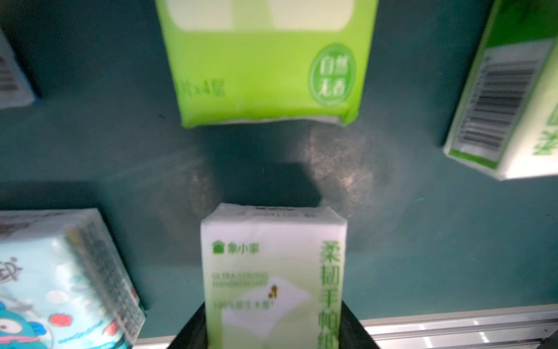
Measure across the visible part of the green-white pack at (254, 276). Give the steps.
True size ≈ 4.8 cm
Edge pixels: (203, 276), (343, 276)
Size in pixels = 343 − 203 = 140 px
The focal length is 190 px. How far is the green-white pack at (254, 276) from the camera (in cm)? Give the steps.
Distance = focal length × true size ÷ size in pixels = 190 × 4.8 ÷ 140 = 6.5 cm
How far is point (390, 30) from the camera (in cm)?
6.7
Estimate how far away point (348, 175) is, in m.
0.092
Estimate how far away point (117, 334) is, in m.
0.098
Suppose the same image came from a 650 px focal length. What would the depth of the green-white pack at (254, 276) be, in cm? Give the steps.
Distance = focal length × true size ÷ size in pixels = 650 × 4.8 ÷ 140 = 22.3 cm
